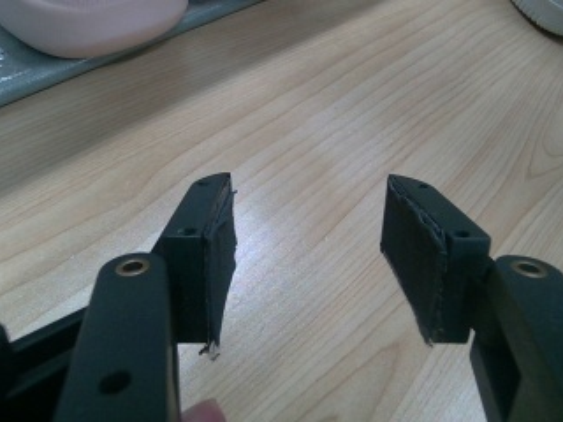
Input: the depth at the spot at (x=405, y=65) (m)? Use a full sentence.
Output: The distance between the lens and the spot at (x=405, y=65) is 0.253 metres.
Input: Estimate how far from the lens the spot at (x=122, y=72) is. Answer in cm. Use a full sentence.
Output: Looking through the camera, the spot at (x=122, y=72) is about 20.3 centimetres away.
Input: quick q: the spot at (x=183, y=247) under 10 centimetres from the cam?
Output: Yes.
